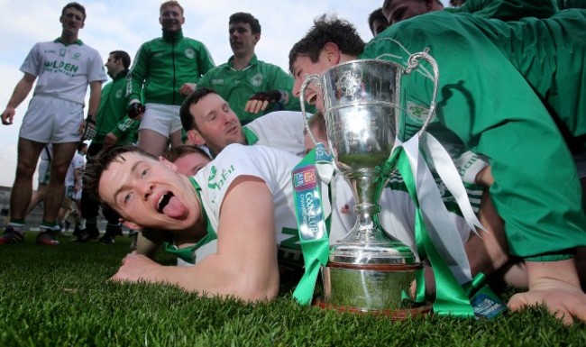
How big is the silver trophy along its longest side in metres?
0.50 metres
